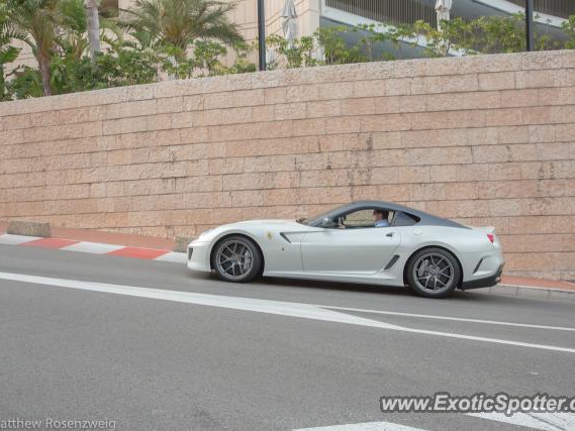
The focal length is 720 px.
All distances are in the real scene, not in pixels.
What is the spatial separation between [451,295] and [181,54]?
11.4 meters

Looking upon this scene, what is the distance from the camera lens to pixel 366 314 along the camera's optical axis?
7.41 m

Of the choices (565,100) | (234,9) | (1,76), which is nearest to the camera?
(565,100)

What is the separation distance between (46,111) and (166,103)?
2930 mm

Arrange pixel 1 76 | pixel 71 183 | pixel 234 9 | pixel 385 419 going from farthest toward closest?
pixel 234 9, pixel 1 76, pixel 71 183, pixel 385 419

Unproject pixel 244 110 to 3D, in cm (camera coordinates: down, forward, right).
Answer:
(-206, 1407, -85)

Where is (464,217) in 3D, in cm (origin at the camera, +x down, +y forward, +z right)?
(4, 1305, 324)

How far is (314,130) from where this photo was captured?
44.8 ft

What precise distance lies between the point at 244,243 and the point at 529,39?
297 inches

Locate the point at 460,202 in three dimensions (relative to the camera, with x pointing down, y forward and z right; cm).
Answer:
(-24, 1305, 316)

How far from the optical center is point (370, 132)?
44.1 ft

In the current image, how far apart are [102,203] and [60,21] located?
772 cm

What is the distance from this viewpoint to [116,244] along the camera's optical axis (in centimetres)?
1303

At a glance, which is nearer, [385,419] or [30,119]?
[385,419]

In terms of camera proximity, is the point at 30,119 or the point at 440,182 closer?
the point at 440,182

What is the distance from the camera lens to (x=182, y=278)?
9458 mm

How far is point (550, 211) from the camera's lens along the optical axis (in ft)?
42.1

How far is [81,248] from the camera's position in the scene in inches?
490

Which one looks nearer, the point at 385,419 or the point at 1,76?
the point at 385,419

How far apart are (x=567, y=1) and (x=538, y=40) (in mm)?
18191

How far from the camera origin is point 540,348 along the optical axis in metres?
6.08

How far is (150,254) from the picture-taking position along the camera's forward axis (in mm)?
11999

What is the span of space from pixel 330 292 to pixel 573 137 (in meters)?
6.41
